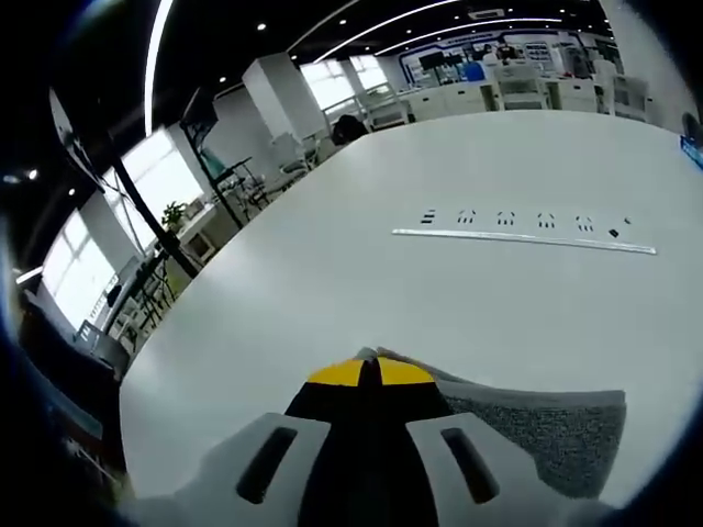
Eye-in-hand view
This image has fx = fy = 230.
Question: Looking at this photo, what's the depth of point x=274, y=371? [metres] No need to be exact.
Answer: I'd estimate 0.17 metres.

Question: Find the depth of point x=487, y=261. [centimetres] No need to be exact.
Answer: Roughly 17 centimetres from the viewpoint.

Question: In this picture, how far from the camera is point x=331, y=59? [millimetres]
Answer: It's 4290 millimetres away.

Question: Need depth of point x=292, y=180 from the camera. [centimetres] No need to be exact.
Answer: 275 centimetres, roughly.

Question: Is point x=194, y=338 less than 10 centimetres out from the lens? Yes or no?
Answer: No.

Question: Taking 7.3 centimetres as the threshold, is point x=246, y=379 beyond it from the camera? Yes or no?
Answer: Yes.

